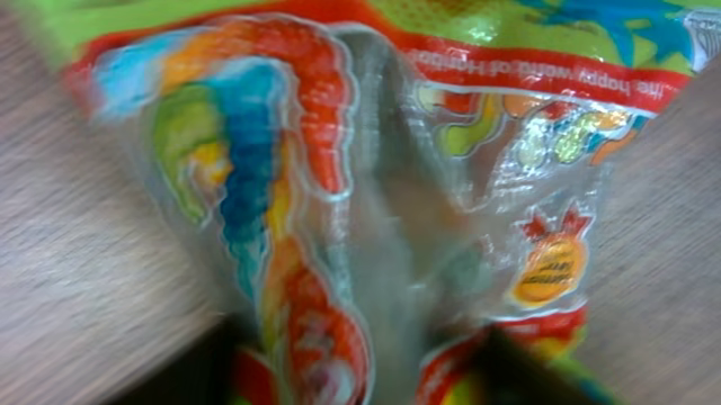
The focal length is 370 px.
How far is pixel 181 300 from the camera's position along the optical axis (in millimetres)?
97

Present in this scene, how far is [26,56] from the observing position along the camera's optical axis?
0.271 ft

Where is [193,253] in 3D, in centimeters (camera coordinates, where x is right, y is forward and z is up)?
(-4.3, 9.6, -1.4)

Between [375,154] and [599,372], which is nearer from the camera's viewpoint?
[375,154]

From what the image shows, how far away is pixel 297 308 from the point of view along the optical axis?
73 mm

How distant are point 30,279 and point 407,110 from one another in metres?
0.101

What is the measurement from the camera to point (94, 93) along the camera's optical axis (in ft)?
0.258

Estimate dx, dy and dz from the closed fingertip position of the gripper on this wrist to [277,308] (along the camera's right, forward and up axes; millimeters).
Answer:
(-16, -20, 13)

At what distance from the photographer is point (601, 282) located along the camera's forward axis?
0.122 metres

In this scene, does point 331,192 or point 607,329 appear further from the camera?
point 607,329

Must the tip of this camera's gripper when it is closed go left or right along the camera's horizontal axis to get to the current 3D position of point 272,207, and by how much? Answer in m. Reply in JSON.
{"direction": "left", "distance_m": 0.017}

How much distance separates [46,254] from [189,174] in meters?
0.046

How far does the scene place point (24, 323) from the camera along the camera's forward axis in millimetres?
91

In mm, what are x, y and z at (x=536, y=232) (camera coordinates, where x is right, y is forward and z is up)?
(48, 97, -8)

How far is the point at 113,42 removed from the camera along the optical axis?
77 mm

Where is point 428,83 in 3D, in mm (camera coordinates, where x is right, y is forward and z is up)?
(17, 89, 29)

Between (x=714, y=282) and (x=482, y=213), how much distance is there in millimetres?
110

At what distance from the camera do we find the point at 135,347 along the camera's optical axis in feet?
0.317

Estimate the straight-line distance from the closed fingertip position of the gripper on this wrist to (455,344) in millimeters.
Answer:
26

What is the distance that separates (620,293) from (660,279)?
0.055ft

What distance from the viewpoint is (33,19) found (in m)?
0.082

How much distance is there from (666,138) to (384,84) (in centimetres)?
10.0

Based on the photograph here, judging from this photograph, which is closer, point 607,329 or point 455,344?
point 455,344

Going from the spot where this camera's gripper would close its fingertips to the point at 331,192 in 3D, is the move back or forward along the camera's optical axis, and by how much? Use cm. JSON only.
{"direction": "back", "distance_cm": 1.9}

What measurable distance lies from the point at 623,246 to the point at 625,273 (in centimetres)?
1.0
